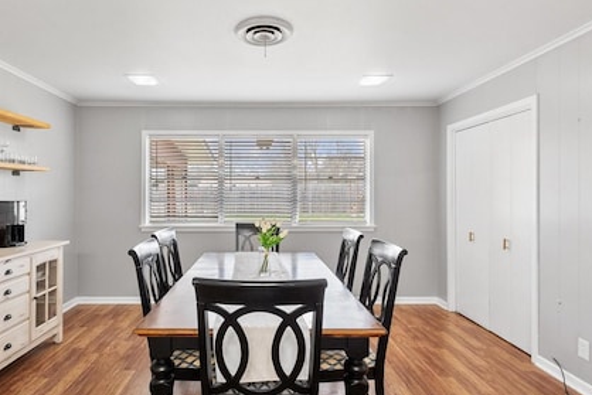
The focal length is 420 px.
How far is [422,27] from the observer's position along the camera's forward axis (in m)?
3.06

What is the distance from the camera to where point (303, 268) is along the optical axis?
10.8 feet

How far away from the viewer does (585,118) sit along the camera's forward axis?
319cm

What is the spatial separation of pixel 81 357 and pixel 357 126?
397 cm

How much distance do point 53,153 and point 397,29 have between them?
371cm

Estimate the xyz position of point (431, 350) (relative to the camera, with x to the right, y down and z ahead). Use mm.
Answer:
(1165, 1348, 3811)

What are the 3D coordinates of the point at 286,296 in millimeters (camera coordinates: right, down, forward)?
(-41, 373, 1573)

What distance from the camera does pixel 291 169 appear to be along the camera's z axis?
5311mm

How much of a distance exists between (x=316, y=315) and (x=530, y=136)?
3035 millimetres

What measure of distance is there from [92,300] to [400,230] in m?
3.93

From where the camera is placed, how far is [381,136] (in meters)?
5.40

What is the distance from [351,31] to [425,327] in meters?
3.02

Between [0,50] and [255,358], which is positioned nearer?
[255,358]

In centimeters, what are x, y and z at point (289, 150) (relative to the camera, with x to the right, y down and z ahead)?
(-10, -58, 532)

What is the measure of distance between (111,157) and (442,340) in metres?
4.20

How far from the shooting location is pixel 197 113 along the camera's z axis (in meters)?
5.15

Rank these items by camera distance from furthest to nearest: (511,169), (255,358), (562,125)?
(511,169), (562,125), (255,358)

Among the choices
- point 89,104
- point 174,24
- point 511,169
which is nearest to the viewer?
point 174,24

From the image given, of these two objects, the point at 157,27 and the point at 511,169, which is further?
the point at 511,169

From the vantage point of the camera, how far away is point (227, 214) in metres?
5.21

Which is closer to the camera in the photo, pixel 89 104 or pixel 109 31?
pixel 109 31

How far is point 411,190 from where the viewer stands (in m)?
5.43

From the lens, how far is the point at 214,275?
290 centimetres
